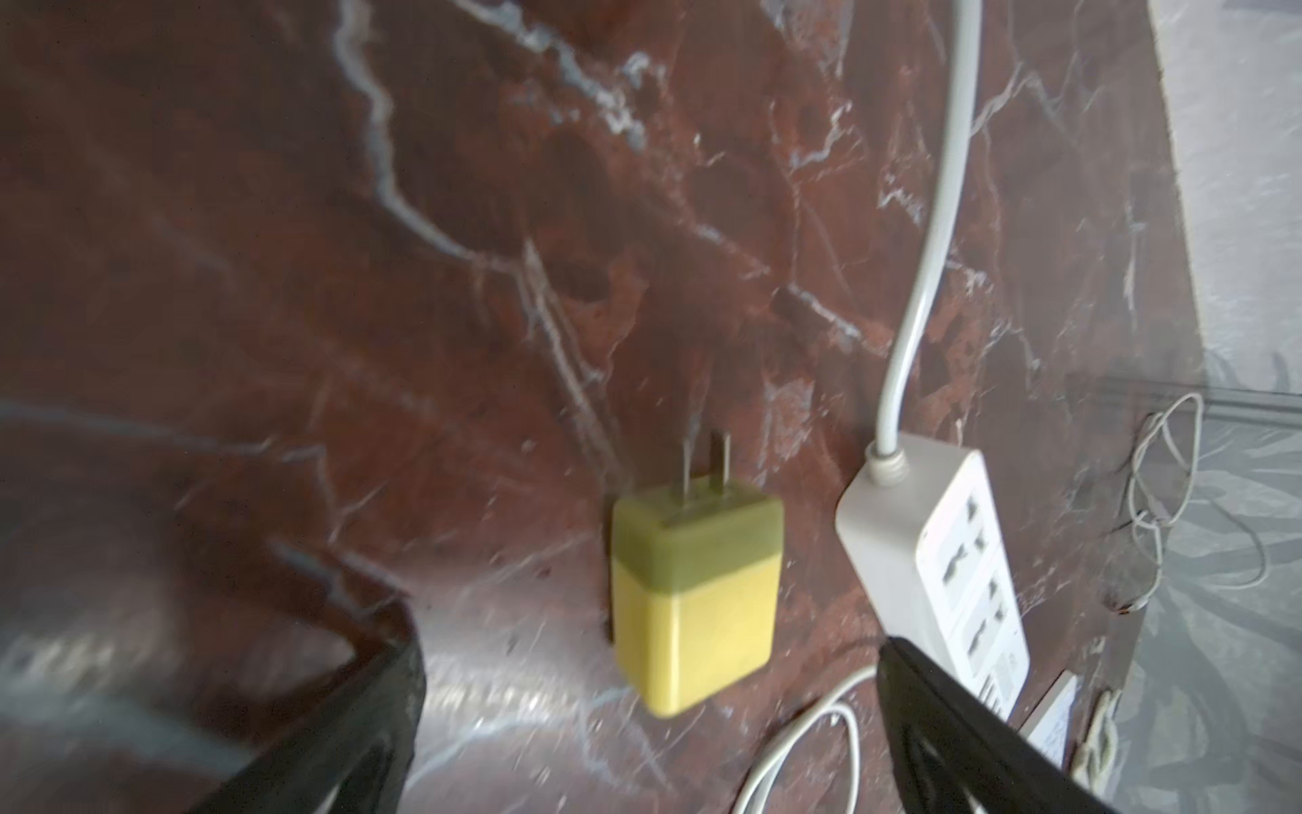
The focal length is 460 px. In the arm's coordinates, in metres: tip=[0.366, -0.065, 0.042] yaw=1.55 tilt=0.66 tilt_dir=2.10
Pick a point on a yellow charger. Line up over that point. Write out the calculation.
Yellow charger: at (693, 599)
Going straight down, the gripper lands at: (585, 595)
Offset right in the image ~ 0.014 m
Offset up in the image ~ 0.007 m
Image right, in the arm's axes = (cos(yaw), sin(yaw)) = (cos(1.55), sin(1.55)) = (0.021, 1.000)
Image up, in the arm's axes = (-sin(yaw), cos(yaw)) = (-1.000, 0.021)
Move = offset right * image right + offset up * image up = 0.014 * (0.021, 1.000) + 0.007 * (-1.000, 0.021) = (-0.007, 0.014) m
New position = tip + move = (0.366, -0.065) + (-0.007, 0.014) = (0.359, -0.051) m
Length of the move = sqrt((-0.007)**2 + 0.014**2) = 0.016 m
Lined up already (within 0.02 m)? 0.016 < 0.02, so yes
